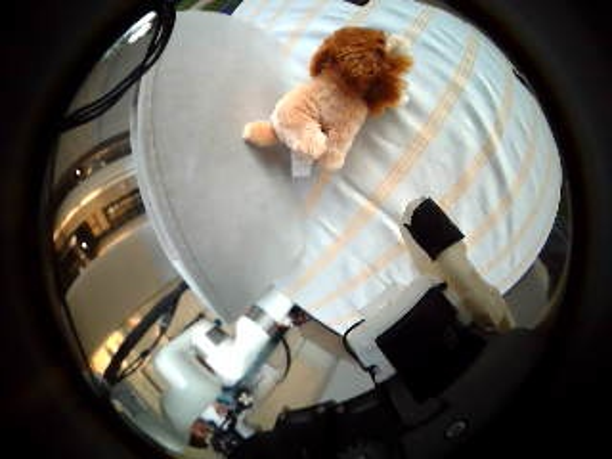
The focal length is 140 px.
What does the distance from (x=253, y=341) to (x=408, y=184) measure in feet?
1.404

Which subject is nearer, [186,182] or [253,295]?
[186,182]

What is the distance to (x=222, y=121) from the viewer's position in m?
0.084

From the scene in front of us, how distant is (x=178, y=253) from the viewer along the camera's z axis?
7.4cm

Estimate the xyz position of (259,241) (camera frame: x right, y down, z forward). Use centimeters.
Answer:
(-4.7, 1.6, 14.4)

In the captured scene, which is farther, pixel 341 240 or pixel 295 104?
pixel 341 240

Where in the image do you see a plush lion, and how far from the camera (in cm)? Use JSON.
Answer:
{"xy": [335, 96], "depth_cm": 7.4}

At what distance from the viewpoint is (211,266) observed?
0.323 ft

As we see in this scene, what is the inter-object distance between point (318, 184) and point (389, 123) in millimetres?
107

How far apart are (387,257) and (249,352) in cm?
36.6

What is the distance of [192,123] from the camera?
0.215ft

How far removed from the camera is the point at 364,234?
0.179 metres

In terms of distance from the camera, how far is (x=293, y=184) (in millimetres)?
179

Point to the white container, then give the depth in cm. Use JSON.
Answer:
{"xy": [213, 182], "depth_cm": 9.1}

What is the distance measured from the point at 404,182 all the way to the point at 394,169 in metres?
0.017

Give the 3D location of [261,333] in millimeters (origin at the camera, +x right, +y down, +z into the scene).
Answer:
(-110, 270, 304)

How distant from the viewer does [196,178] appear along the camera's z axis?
0.079m

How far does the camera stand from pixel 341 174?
6.33 inches

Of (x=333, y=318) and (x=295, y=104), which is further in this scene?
(x=333, y=318)
